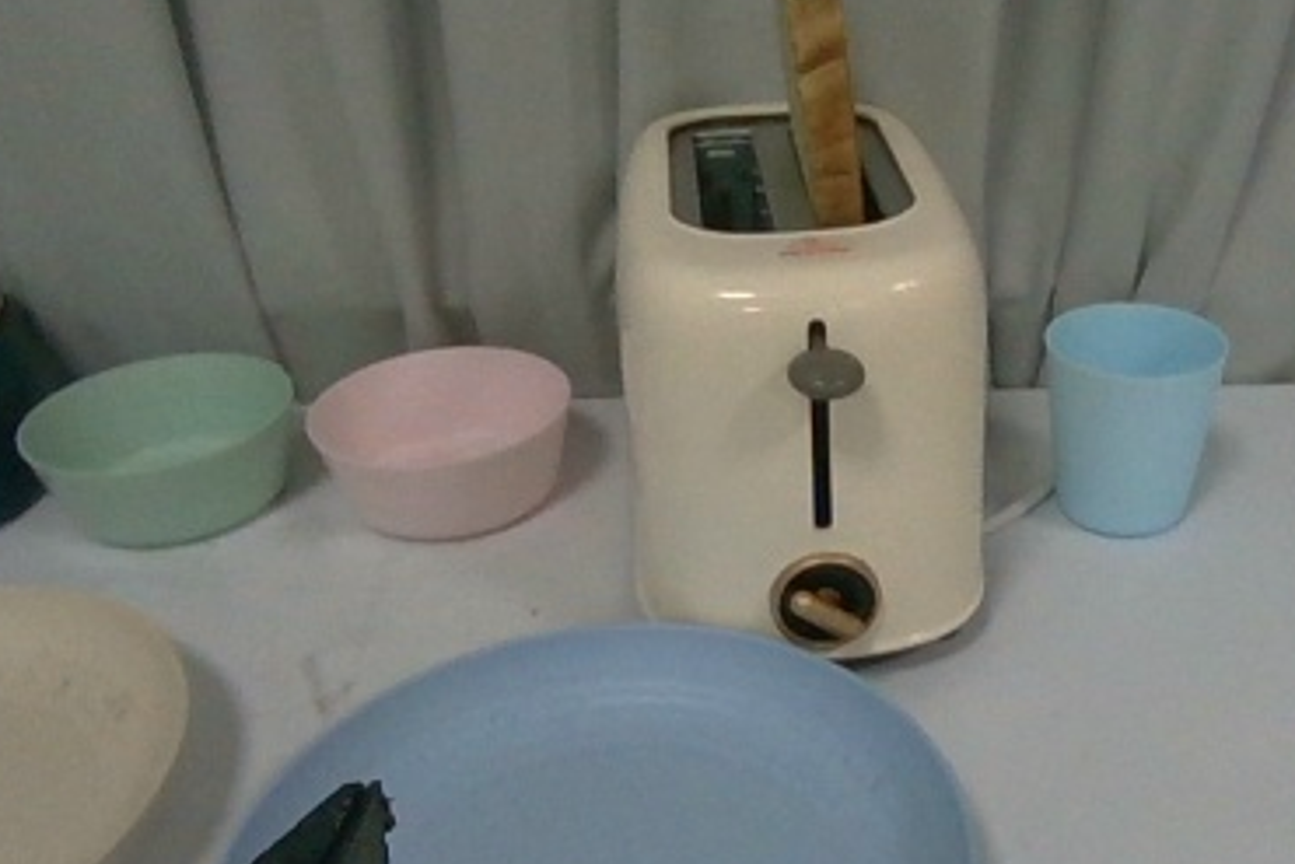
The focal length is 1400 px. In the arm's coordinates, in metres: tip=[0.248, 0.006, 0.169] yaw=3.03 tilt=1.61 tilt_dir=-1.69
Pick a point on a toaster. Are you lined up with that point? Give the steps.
Toaster: at (806, 411)
Going straight down, the gripper lands: below the picture
Gap right in the picture ≈ -0.006 m
Gap up in the picture ≈ 0.348 m
Picture right, in the arm's axes = (cos(yaw), sin(yaw)) = (cos(3.03), sin(3.03)) = (-0.994, 0.111)
Picture up, in the arm's axes = (-sin(yaw), cos(yaw)) = (-0.111, -0.994)
Move = gap right * picture right + gap up * picture up = -0.006 * (-0.994, 0.111) + 0.348 * (-0.111, -0.994) = (-0.033, -0.347) m
Goal = tip + move = (0.248, 0.006) + (-0.033, -0.347) = (0.215, -0.341) m
Distance to move = sqrt((-0.033)^2 + (-0.347)^2) = 0.349 m
Lined up (within 0.02 m)? 0.349 >= 0.02, so no
